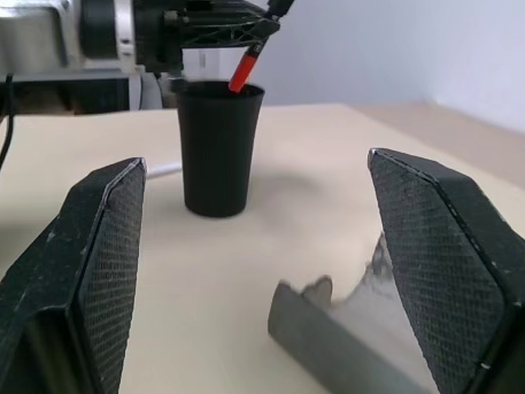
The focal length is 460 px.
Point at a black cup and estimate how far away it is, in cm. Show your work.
Pixel: (213, 191)
Opposite edges: (182, 149), (252, 149)
Size in the image = 252 - 182 = 70 px
Physical size ≈ 6.3 cm
Depth = focal length * physical size / size in the image = 460 * 6.3 / 70 = 41.4 cm
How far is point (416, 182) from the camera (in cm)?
8.1
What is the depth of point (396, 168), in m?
0.089
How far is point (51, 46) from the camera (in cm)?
29.7
